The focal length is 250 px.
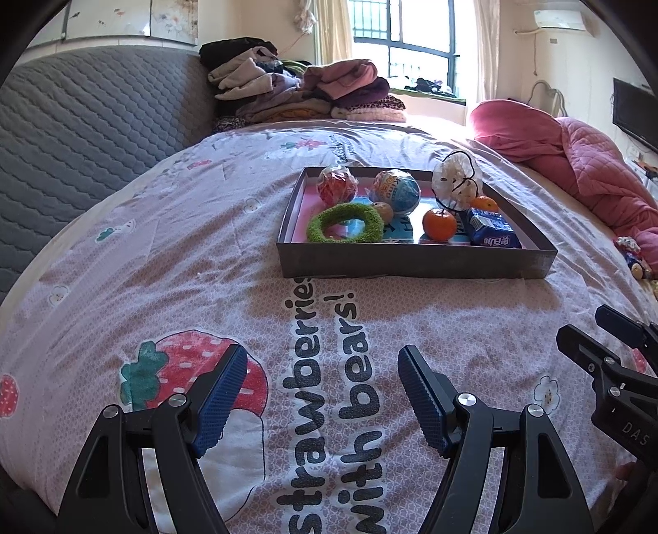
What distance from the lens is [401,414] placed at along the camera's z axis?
127 mm

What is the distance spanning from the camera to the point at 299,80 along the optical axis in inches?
42.83

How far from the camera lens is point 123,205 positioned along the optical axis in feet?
1.18

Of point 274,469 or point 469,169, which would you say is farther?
point 469,169

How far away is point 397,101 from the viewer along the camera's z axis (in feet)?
3.49

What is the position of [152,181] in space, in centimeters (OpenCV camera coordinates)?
(-41.2, -23.9, 47.0)

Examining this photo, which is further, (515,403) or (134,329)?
(134,329)

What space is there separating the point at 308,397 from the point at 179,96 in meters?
1.24

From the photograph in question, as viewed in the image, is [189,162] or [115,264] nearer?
[115,264]

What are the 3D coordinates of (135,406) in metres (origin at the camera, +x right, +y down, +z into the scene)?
(-0.129, 0.085, 0.121)

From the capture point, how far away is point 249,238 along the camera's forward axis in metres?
0.27

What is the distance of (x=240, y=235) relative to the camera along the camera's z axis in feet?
0.90

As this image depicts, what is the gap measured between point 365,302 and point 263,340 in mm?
82

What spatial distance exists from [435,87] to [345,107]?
2286mm

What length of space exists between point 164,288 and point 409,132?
879mm

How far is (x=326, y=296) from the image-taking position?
0.667ft

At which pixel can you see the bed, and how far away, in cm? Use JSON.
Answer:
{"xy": [173, 255], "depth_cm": 24.8}

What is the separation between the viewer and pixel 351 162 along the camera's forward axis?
0.46 metres
